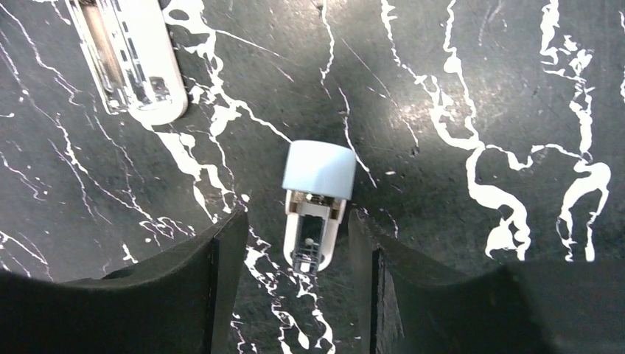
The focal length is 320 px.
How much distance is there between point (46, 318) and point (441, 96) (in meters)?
0.154

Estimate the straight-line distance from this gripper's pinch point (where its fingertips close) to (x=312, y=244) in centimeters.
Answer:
3.3

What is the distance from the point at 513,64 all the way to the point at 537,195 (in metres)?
0.068

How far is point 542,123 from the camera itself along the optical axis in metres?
0.149

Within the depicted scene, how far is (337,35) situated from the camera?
0.142 metres

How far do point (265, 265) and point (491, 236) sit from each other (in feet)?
0.426

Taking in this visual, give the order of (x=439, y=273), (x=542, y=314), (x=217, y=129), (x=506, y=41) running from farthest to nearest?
(x=217, y=129) > (x=506, y=41) > (x=439, y=273) > (x=542, y=314)

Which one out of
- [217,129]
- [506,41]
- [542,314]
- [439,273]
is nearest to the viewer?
[542,314]

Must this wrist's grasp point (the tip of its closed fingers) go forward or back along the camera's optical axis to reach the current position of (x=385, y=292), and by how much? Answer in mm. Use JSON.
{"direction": "back", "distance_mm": 76}

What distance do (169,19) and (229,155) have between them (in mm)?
69

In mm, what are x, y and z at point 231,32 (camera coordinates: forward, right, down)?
(146, -37, -68)

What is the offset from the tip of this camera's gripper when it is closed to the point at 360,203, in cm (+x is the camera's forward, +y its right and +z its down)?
(2.4, 3.3, -0.5)

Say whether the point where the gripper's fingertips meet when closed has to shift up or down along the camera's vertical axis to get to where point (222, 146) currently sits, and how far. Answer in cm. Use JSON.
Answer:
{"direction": "up", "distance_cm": 3.5}

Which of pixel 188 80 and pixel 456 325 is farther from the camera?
pixel 188 80

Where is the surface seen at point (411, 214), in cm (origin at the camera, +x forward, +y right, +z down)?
(17.3, 5.3, 1.8)

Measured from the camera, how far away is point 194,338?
7.9cm

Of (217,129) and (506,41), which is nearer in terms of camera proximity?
(506,41)

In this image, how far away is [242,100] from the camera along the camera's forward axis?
0.518ft

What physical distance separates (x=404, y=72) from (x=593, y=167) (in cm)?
10.4

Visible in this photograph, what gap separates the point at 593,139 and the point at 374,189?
10.5 centimetres

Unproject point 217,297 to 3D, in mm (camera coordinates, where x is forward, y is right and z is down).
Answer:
(98, -29, 36)

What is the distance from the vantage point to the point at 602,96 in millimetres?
142

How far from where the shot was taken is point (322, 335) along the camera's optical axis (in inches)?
8.40

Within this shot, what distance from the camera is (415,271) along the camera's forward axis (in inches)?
3.03

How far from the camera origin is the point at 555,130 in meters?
0.149

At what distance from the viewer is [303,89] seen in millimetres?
153
